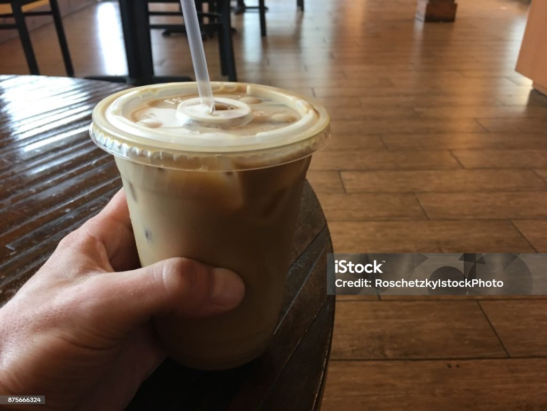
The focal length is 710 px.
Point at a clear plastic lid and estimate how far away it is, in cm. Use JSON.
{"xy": [208, 133], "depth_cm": 29.9}
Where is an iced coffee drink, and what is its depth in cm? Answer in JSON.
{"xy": [215, 197], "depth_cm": 28.8}
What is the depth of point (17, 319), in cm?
29.3
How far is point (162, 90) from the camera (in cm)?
35.3
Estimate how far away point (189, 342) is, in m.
0.321
